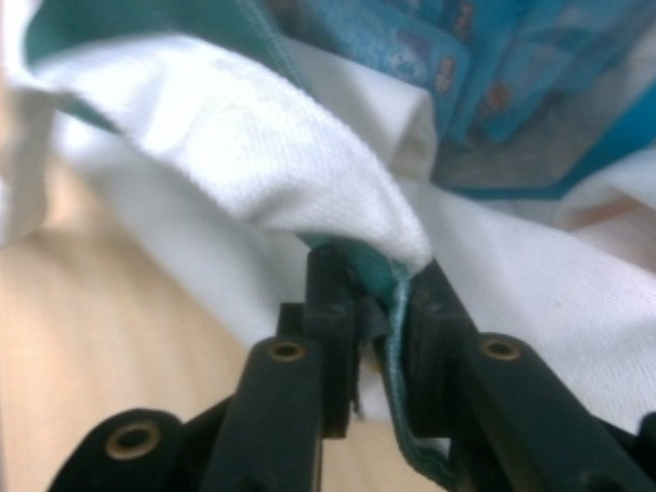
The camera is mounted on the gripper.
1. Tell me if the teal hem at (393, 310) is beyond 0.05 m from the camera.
yes
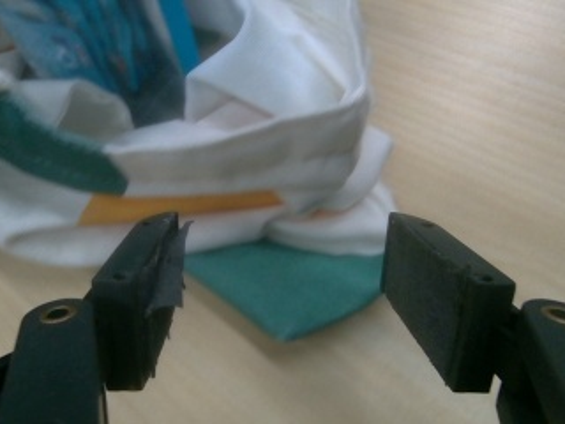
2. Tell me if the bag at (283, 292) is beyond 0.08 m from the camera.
yes
